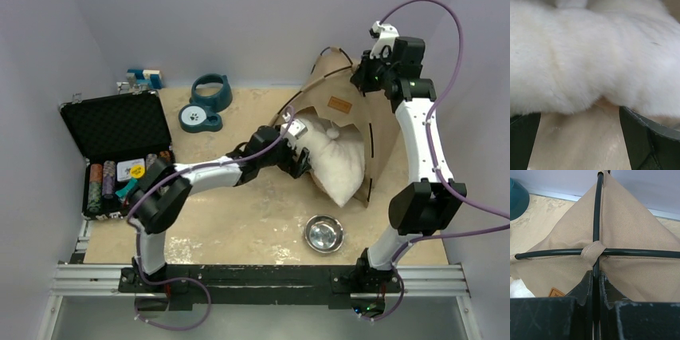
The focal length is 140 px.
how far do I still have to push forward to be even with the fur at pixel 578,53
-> 0.2 inches
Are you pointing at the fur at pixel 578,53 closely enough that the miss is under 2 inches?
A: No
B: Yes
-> A
